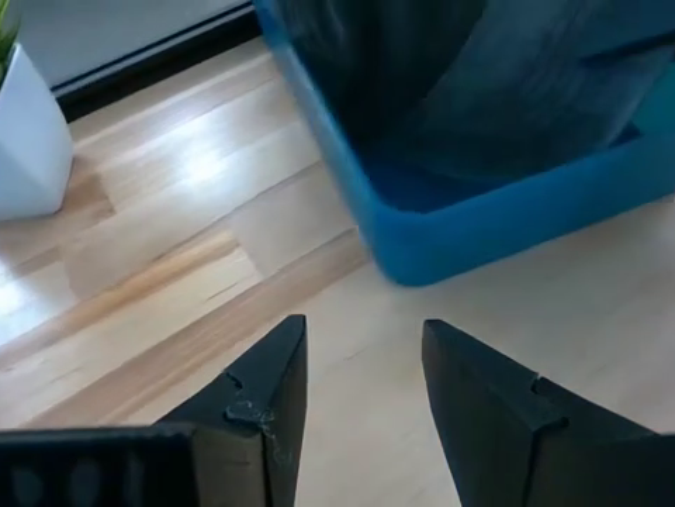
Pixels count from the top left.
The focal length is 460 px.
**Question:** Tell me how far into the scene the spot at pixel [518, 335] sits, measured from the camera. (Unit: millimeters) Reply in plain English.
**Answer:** Looks like 200 mm.

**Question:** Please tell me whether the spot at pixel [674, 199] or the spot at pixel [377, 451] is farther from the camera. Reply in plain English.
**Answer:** The spot at pixel [674, 199] is further away.

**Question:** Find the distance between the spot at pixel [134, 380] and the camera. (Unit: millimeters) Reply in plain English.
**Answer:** 202 mm from the camera.

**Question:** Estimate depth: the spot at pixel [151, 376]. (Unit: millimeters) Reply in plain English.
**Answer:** It's about 203 mm away.

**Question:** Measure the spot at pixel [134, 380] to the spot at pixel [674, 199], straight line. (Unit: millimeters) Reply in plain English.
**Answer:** Close to 277 mm.

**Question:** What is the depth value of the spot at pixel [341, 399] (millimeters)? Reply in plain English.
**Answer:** Close to 191 mm.

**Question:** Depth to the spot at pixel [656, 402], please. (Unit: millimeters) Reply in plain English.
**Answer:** I'd estimate 182 mm.

